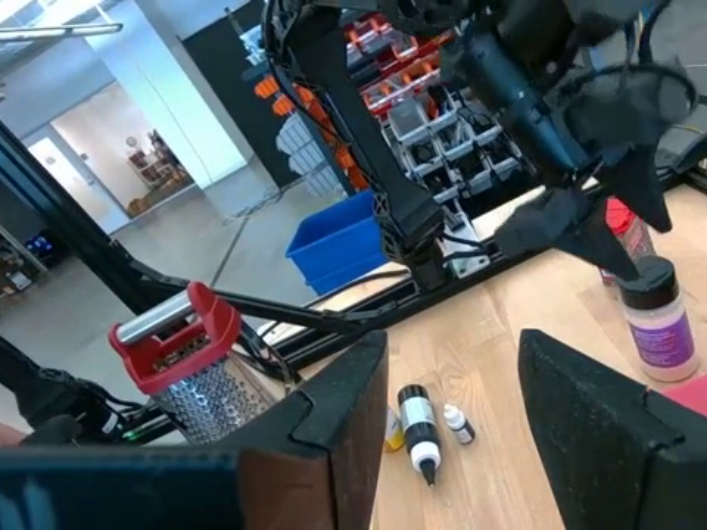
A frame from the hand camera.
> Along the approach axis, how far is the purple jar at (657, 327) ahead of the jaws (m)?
0.25 m
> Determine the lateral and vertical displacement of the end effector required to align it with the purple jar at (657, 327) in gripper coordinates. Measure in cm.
20 cm to the right / 13 cm down
